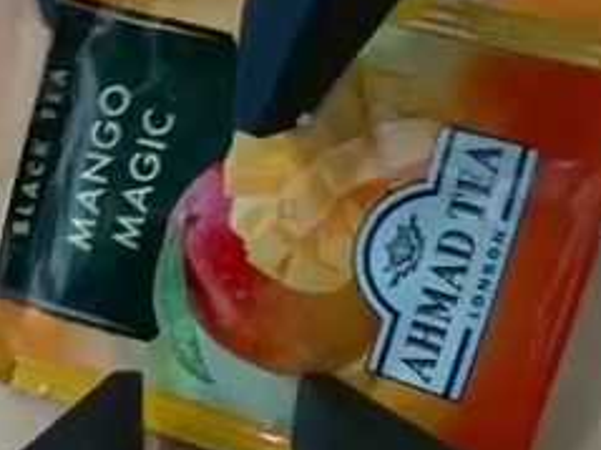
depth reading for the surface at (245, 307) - 10 centimeters
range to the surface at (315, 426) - 10 centimeters
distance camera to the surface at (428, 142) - 10 centimeters
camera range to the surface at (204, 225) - 10 centimeters
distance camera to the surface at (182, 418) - 10 centimeters
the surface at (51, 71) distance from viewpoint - 10 centimeters
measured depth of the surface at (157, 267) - 10 centimeters
